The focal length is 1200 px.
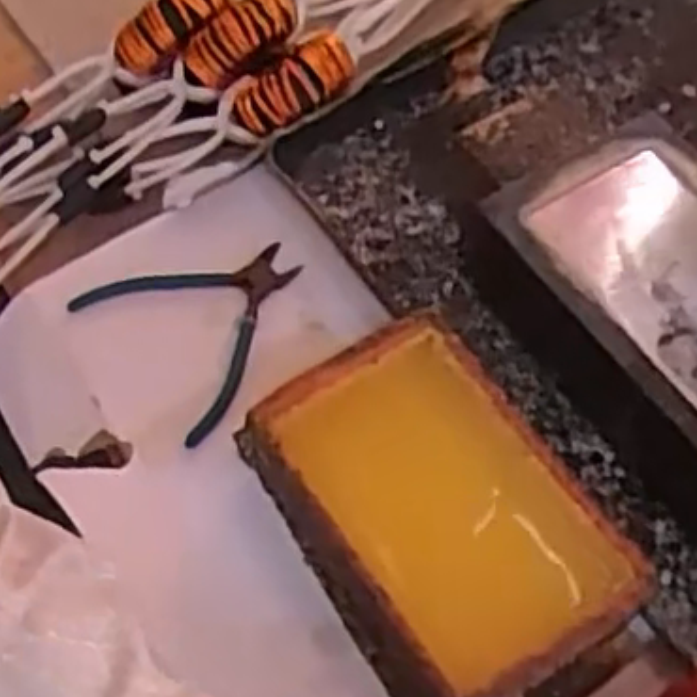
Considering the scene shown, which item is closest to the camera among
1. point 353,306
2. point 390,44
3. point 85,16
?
point 353,306

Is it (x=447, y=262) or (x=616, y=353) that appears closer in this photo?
(x=616, y=353)

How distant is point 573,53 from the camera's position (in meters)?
0.905

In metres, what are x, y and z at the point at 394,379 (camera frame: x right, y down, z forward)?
(0.025, 0.017, 0.690)

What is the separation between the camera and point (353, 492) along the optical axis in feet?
2.298

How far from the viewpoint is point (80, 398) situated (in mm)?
730

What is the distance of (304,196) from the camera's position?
2.673ft

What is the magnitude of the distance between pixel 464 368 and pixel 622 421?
0.424 feet

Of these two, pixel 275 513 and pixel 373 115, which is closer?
pixel 275 513

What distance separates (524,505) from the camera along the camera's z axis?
2.205 ft

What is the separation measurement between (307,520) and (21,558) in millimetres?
267

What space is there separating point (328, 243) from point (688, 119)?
0.282 meters

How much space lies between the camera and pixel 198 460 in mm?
719

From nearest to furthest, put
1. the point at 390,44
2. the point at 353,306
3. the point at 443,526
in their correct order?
the point at 443,526 → the point at 353,306 → the point at 390,44

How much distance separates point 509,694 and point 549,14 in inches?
20.34

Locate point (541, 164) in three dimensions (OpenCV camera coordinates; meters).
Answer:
(0.117, -0.113, 0.755)

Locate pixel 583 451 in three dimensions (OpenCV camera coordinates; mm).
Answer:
(138, 61, 743)

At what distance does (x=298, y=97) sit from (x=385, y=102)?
70 millimetres

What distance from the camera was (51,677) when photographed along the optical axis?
1.300ft

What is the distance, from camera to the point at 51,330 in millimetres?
764

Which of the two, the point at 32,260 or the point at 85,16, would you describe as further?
the point at 85,16

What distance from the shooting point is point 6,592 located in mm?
384

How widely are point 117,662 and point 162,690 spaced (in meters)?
0.018
